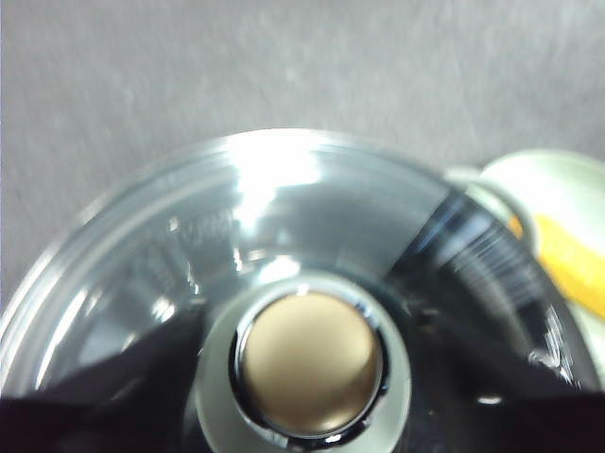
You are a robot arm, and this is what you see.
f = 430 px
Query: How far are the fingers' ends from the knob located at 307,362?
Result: approximately 0.6 in
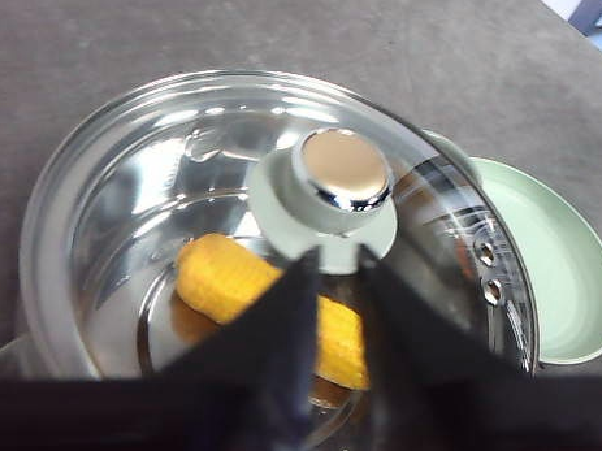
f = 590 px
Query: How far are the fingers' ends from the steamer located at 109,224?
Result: approximately 8.1 in
